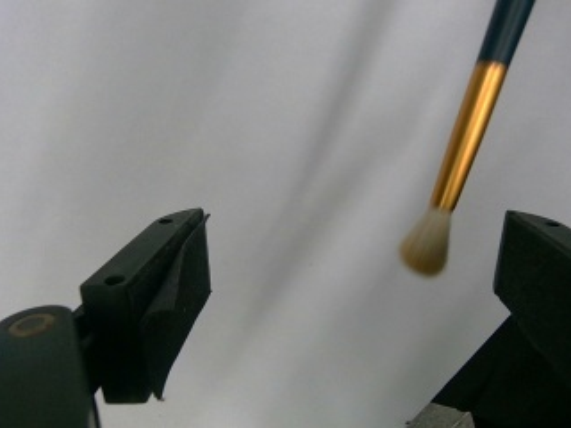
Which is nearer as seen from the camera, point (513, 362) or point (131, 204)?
point (131, 204)

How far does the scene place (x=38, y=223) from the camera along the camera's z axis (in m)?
0.182

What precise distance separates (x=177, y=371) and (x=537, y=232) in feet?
0.626

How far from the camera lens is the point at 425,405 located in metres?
0.209

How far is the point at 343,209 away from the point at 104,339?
0.118m

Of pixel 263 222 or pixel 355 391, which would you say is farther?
pixel 355 391

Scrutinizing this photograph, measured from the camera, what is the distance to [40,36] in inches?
5.97

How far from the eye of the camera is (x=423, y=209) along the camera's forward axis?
16.7 cm

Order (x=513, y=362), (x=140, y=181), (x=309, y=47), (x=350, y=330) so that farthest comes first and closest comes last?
(x=513, y=362), (x=350, y=330), (x=140, y=181), (x=309, y=47)

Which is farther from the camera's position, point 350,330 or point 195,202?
point 350,330

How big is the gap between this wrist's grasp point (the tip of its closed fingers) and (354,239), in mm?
64

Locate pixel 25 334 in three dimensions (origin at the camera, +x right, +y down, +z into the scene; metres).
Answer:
(-0.040, 0.019, 0.063)

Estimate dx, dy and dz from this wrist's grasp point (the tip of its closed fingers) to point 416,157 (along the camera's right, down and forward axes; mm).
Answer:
(36, -31, 47)

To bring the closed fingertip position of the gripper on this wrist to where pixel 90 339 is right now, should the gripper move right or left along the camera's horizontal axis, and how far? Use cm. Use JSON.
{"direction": "left", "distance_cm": 5.2}

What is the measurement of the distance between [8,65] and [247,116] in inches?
3.65

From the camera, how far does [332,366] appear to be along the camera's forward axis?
0.204 metres

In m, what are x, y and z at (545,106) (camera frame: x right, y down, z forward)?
(0.104, -0.043, 0.146)

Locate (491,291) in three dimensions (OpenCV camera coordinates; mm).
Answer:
(100, 38, 180)

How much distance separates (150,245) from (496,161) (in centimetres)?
14.2

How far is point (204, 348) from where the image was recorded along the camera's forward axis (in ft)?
0.671

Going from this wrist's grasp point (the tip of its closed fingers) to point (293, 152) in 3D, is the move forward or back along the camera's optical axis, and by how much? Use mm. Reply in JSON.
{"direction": "forward", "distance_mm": 50}

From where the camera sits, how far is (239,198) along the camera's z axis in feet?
0.563

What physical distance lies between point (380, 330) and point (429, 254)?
48mm

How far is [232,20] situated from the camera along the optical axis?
0.145m

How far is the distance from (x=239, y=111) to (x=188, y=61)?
26mm

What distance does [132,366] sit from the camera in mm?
70

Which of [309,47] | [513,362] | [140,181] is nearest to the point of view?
[309,47]
